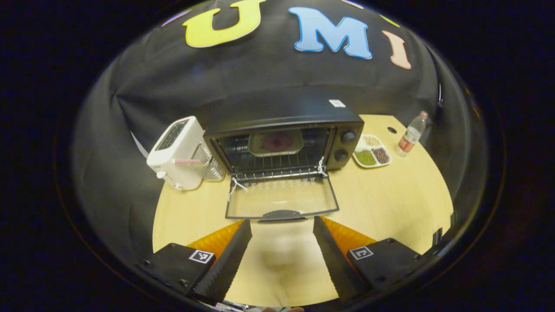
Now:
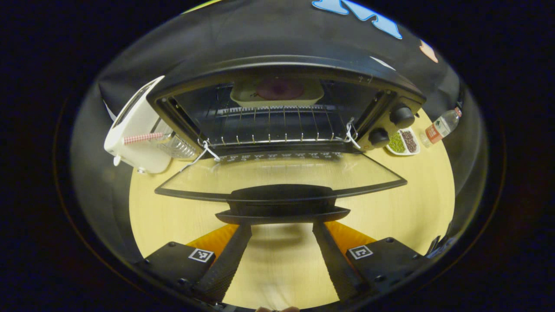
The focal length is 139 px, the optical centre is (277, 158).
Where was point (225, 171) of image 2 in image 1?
[243, 187]
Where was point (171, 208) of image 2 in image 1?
[199, 214]
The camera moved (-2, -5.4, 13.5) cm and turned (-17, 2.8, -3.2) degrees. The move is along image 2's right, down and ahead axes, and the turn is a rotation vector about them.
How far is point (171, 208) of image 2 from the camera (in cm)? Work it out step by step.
In image 1: (199, 214)
Lens distortion: too large to triangulate
Depth by eye ≈ 21.7 cm
